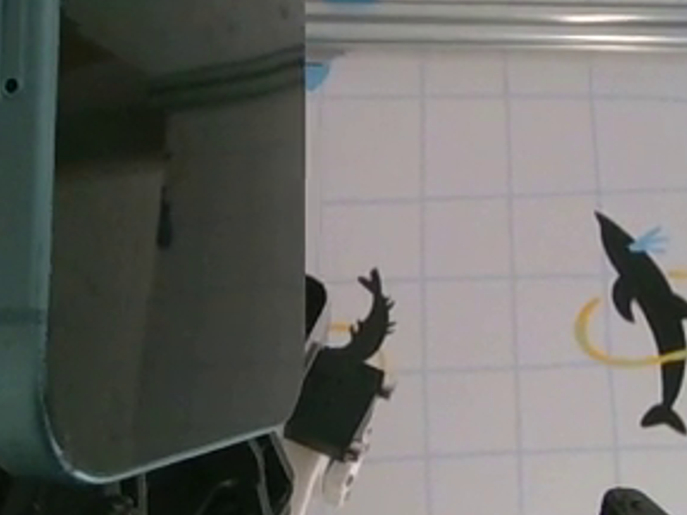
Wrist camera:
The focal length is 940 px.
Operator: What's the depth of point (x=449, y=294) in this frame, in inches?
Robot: 30.4 in
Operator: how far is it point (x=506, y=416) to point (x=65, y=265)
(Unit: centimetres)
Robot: 69.6 cm
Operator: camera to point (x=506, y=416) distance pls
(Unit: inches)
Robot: 29.7 in
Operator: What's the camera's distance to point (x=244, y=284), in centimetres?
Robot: 12.9 cm
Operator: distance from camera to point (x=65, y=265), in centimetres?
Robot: 8.7 cm
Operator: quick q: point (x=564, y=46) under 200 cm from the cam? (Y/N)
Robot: Y
